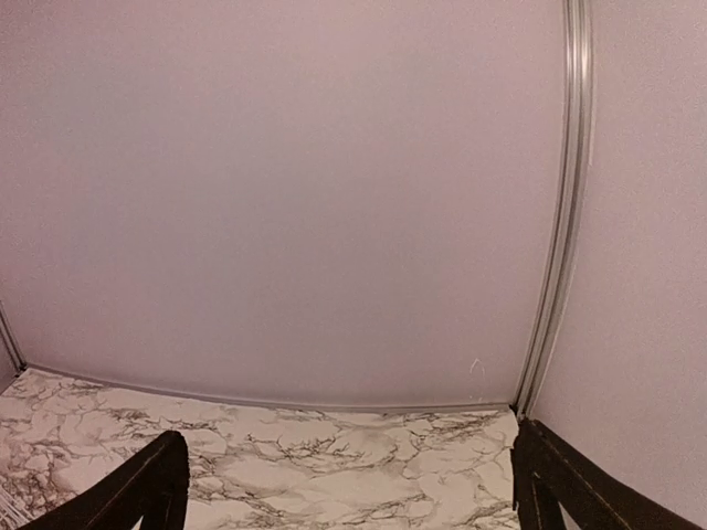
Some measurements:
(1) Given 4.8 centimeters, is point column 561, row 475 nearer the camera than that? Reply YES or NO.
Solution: NO
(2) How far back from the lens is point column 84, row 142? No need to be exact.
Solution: 51 centimeters
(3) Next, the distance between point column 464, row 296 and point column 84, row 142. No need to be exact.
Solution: 67 centimeters
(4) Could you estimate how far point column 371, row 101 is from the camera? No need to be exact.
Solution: 47 centimeters
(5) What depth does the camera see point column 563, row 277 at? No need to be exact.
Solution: 51 centimeters
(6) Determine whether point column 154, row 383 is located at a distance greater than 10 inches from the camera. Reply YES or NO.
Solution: YES
